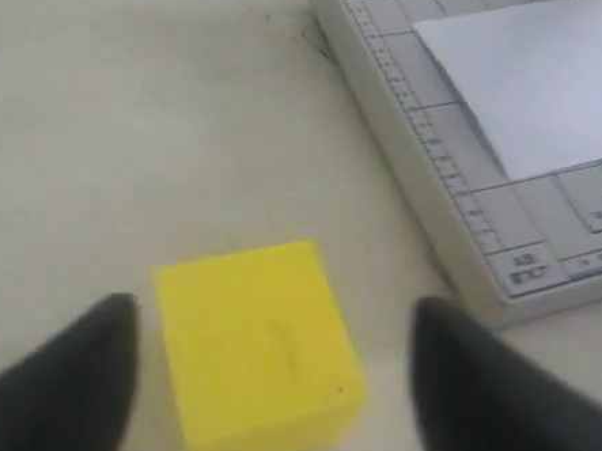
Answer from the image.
[request] distance from camera to the point at (x=40, y=31)?
[reply] 366 mm.
[request] At what distance from the camera does the point at (x=159, y=94) appear?
[reply] 353 mm.
[request] What depth would a depth sensor at the camera report for the point at (x=375, y=272)?
[reply] 312 mm.
[request] What depth would a depth sensor at the camera report for the point at (x=50, y=113)?
[reply] 338 mm.
